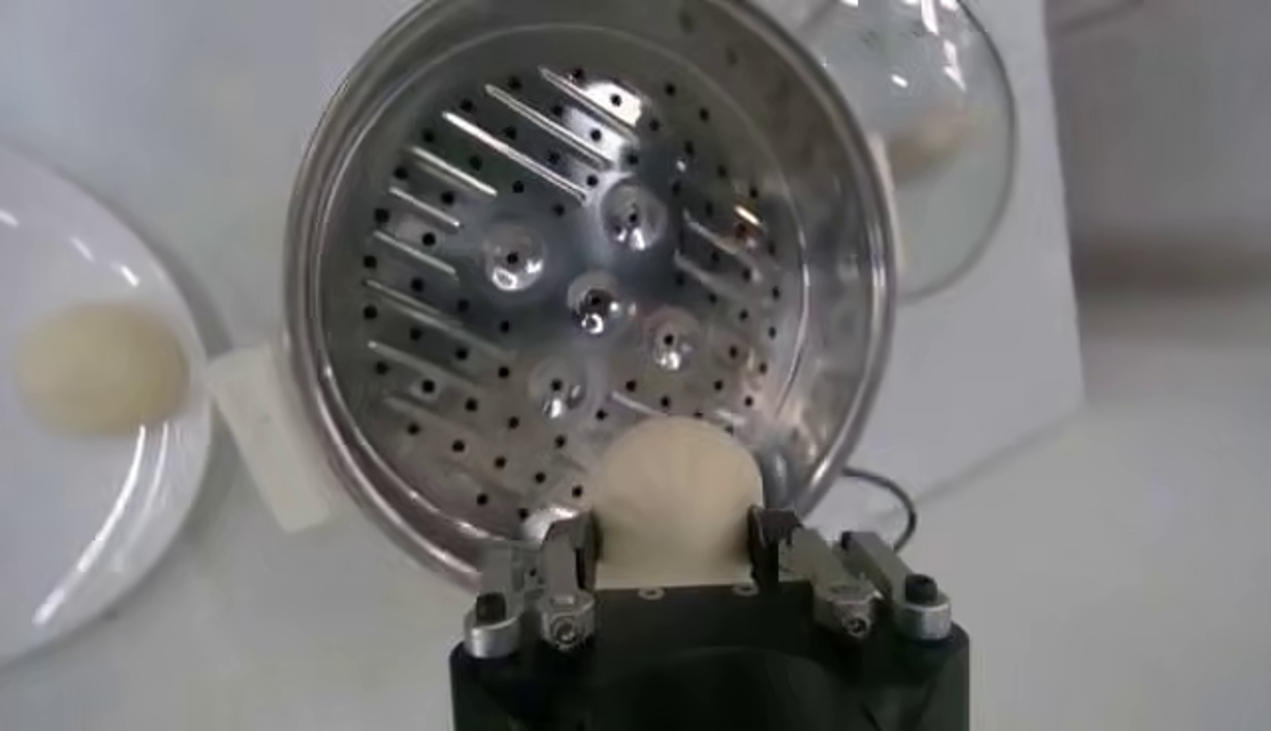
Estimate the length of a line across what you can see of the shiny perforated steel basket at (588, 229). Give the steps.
True span ~ 29.3 cm
Opposite edges: (288, 288), (890, 288)
Span in pixels = 890 - 288 = 602 px
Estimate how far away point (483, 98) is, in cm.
33.0
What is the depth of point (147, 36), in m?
0.389
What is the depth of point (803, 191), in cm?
39.0
